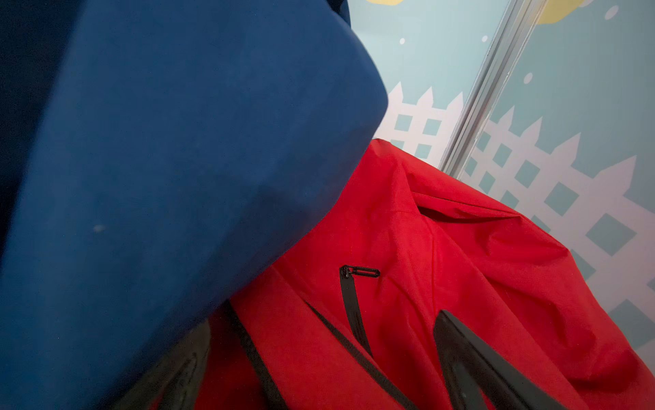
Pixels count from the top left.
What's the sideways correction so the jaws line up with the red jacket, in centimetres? right 13.5 cm
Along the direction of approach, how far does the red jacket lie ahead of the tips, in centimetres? 11.7 cm
